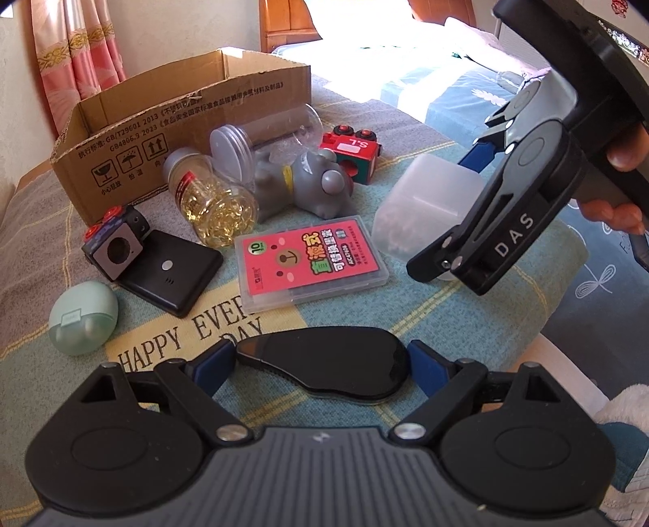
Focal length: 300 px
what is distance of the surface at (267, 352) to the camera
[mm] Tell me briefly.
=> The surface at (267, 352) is at a depth of 142 mm.
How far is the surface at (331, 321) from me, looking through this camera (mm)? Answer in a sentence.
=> The distance between the camera and the surface at (331, 321) comes out to 170 mm.
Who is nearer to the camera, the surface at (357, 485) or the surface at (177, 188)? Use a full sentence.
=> Between the surface at (357, 485) and the surface at (177, 188), the one closer to the camera is the surface at (357, 485).
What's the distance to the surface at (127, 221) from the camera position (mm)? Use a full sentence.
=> The surface at (127, 221) appears at a camera distance of 172 mm.
